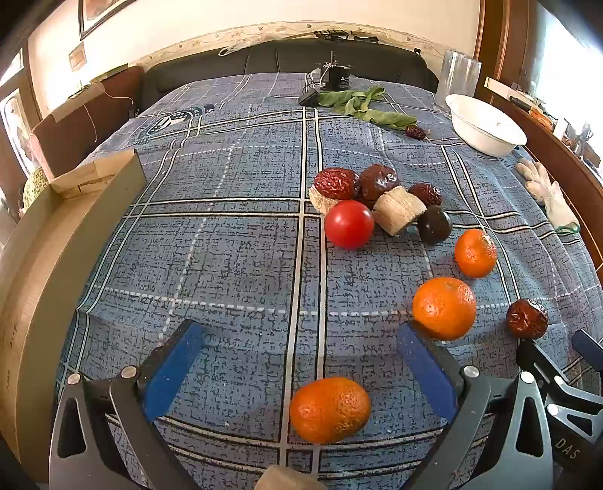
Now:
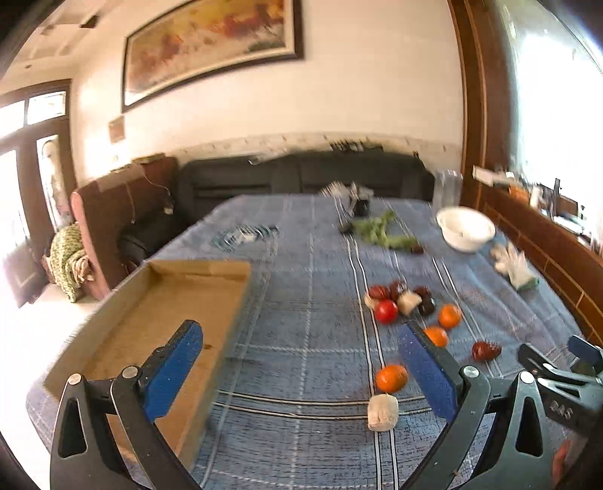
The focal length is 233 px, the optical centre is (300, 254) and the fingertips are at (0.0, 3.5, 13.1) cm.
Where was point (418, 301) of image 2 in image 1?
[417, 210]
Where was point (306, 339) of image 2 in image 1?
[182, 276]
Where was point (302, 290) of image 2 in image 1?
[208, 180]
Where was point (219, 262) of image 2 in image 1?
[101, 159]
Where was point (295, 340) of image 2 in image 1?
[165, 277]
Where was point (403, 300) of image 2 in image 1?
[387, 205]
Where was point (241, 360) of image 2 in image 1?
[88, 318]
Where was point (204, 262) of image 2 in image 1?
[92, 164]
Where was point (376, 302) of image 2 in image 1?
[330, 201]
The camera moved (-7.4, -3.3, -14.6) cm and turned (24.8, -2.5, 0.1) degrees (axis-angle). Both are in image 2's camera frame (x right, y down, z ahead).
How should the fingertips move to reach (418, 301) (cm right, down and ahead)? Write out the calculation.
Same point in image 1: (417, 210)
Lens distortion: too large to triangulate
Depth by eye ≈ 26.9 cm
Right of the camera ≈ 15.2 cm
Down from the camera ≈ 6.1 cm
From the fingertips = (right, down, depth) − fingertips = (15.2, 6.1, 26.9) − (0.0, 3.5, 13.1) = (15.2, 2.6, 13.8) cm
Between the fingers? no
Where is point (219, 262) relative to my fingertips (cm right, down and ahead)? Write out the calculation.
Same point in image 1: (101, 159)
Lens distortion: too large to triangulate
Depth by eye ≈ 34.5 cm
Right of the camera ≈ -12.7 cm
Down from the camera ≈ 1.3 cm
From the fingertips = (right, down, depth) − fingertips = (-12.7, 1.3, 34.5) − (0.0, 3.5, 13.1) = (-12.7, -2.2, 21.4) cm
Between the fingers? no
